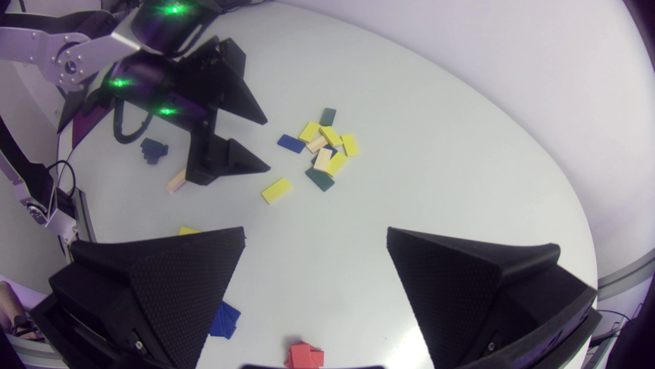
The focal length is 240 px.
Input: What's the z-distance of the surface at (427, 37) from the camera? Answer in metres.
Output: 0.478 m
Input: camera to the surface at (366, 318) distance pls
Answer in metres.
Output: 0.234 m
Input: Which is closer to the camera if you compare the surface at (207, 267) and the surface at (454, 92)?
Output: The surface at (207, 267)
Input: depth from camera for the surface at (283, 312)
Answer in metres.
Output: 0.235 m
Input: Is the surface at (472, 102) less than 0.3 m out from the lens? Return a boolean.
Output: False
